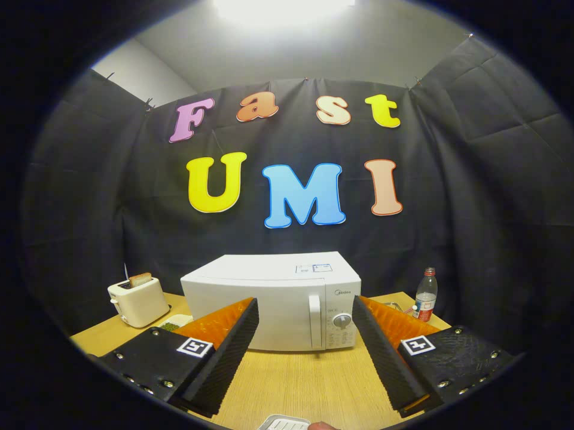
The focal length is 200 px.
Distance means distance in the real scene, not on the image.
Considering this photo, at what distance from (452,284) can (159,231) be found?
1.438m

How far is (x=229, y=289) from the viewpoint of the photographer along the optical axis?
35.2cm

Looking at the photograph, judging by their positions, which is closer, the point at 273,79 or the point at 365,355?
the point at 365,355

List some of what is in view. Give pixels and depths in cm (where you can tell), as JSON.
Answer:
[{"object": "bottle", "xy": [425, 294], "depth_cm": 36.5}, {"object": "toaster", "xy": [138, 300]}, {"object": "pale tray", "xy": [283, 423]}, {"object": "white microwave", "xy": [272, 307], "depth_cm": 34.9}, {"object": "wooden table", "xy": [302, 382]}]

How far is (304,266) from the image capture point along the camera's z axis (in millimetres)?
462

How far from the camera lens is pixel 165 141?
90.2 cm

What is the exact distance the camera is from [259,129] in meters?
0.889

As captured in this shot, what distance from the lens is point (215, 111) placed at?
3.034 feet

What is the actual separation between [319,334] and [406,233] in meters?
0.665

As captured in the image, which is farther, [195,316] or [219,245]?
[219,245]

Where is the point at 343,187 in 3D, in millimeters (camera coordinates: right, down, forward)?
(246, -139, 827)

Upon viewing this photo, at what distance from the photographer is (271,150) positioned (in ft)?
2.852

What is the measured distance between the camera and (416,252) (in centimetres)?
74.2

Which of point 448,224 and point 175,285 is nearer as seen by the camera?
point 448,224

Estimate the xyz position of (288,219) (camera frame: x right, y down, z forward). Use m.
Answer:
(0.006, 0.022, 0.837)

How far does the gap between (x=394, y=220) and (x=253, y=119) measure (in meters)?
0.904

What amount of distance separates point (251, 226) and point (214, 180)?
0.312 meters

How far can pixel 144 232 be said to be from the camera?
2.714 feet
